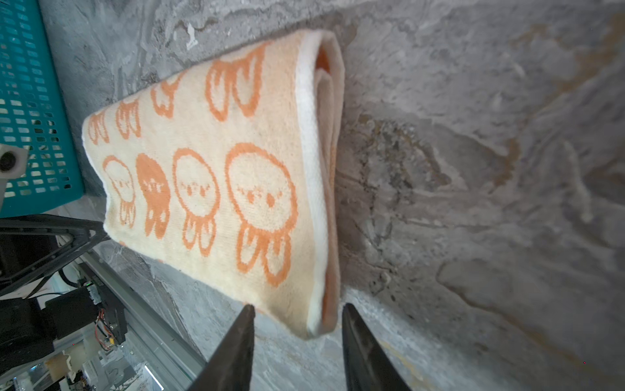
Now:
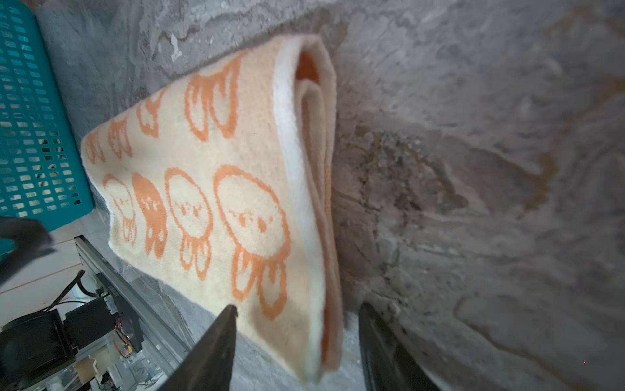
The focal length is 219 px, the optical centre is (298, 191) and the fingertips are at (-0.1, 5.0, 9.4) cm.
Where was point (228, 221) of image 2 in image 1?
[235, 199]
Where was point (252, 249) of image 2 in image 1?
[258, 224]
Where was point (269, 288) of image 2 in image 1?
[273, 259]
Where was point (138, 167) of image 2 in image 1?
[146, 148]
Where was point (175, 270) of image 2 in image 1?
[177, 249]
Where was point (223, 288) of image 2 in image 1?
[227, 262]
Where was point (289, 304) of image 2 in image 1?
[293, 271]
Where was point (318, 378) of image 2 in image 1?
[318, 336]
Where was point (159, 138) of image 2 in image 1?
[173, 119]
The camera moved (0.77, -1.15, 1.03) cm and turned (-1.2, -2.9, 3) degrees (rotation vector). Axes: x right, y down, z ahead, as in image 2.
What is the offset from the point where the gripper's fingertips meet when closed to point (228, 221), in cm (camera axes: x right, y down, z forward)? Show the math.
Match in image 1: (235, 199)
Lens distortion: small
Without the rotation = (235, 199) rotated by (1.2, 2.9, -3) degrees = (247, 197)
Shift in y = 197 - 221 = -24 px
Pixels from centre = 197 - 191 = 6 px
Depth = (focal length * move down - pixels from centre * move ahead) / shift = (219 * (-1.15) - 6 * 1.03) / (-24) = (-251.85 - 6.18) / (-24) = -258.03 / (-24) = 10.8 cm
Right of the camera = (x - centre x) * depth / focal length = (228 - 298) * 10.8 / 219 = -3.5 cm
Down from the camera = (y - centre y) * depth / focal length = (221 - 191) * 10.8 / 219 = 1.5 cm
Offset = (right, down, depth) - fingertips = (-3.5, 1.5, 10.8) - (-0.1, 5.0, 9.4) = (-3.4, -3.5, 1.4) cm
If I closed now, would that point be between the fingertips? no
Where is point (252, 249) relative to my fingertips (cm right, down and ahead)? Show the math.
Match in image 1: (258, 224)
Lens distortion: small
Without the rotation = (258, 224) rotated by (1.2, 2.9, -3) degrees = (271, 221)
Shift in y = 221 - 249 = -28 px
Pixels from centre = 221 - 191 = 30 px
Depth = (focal length * move down - pixels from centre * move ahead) / shift = (219 * (-1.15) - 30 * 1.03) / (-28) = (-251.85 - 30.9) / (-28) = -282.75 / (-28) = 10.1 cm
Right of the camera: about -2.1 cm
Down from the camera: about 2.5 cm
Offset = (right, down, depth) - fingertips = (-2.1, 2.5, 10.1) - (-0.1, 5.0, 9.4) = (-2.0, -2.5, 0.7) cm
If I closed now, would that point be between the fingertips? no
